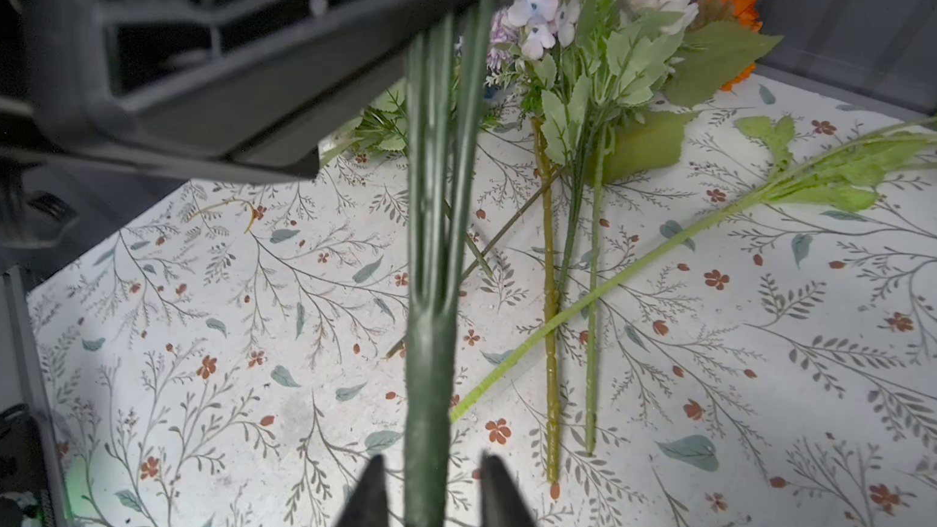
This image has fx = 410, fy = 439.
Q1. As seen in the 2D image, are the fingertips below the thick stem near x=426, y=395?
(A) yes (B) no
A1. A

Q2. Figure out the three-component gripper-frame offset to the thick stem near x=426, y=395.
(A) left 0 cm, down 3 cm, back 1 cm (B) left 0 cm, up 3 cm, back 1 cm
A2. B

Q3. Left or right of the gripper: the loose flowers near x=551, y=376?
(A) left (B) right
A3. B

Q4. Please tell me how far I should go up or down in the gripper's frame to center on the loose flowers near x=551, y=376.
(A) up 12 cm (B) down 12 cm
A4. B

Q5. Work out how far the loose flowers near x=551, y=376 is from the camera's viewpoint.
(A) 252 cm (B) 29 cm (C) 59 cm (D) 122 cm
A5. B

